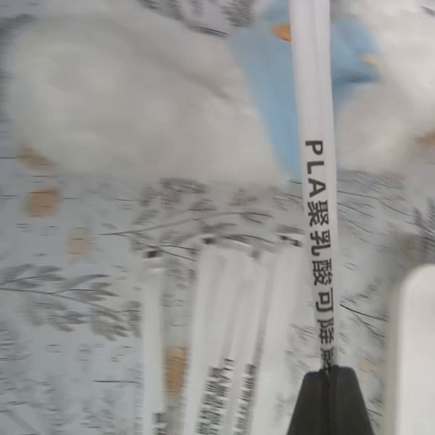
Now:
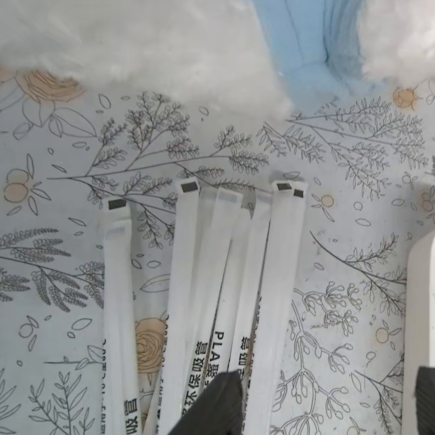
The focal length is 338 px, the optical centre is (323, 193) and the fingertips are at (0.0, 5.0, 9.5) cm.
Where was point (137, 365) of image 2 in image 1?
[164, 385]
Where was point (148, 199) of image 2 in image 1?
[176, 249]
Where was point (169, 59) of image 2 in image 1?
[196, 161]
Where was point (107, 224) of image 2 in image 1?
[144, 270]
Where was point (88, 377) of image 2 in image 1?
[127, 394]
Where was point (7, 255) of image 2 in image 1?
[69, 296]
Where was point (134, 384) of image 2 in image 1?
[162, 400]
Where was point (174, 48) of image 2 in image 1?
[200, 154]
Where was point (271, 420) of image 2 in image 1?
[270, 434]
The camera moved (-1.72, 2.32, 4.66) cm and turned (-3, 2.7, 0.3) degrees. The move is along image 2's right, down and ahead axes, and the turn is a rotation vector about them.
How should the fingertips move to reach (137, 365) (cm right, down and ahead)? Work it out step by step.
In image 1: (164, 385)
Lens distortion: small
With the camera's turn undone = (164, 385) rotated by (3, -2.7, -0.3) degrees = (150, 367)
Shift in x = 150 - 137 = 13 px
Pixels from centre = 150 - 323 = -173 px
Depth = (focal length · move right - pixels from centre · move ahead) / shift = (338 · (-1.72) - (-173) · 4.66) / 13 = (-581.36 - (-806.18)) / 13 = 224.82 / 13 = 17.3 cm
Right of the camera ≈ -9.6 cm
Down from the camera ≈ 8.3 cm
From the fingertips = (right, down, depth) - fingertips = (-9.6, 8.3, 17.3) - (0.0, 5.0, 9.5) = (-9.6, 3.3, 7.8) cm
Is that point where the fingertips would close? no
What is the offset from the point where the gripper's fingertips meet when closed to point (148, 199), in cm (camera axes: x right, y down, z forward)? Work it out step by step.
In image 1: (176, 249)
Lens distortion: small, but non-square pixels can throw off triangulation
Depth by eye ≈ 19.8 cm
Right of the camera = (x - centre x) · depth / focal length = (148 - 323) · 19.8 / 338 = -10.3 cm
Down from the camera = (y - centre y) · depth / focal length = (199 - 193) · 19.8 / 338 = 0.4 cm
From the fingertips = (right, down, depth) - fingertips = (-10.3, 0.4, 19.8) - (0.0, 5.0, 9.5) = (-10.3, -4.6, 10.3) cm
Is that point where the fingertips would close? no
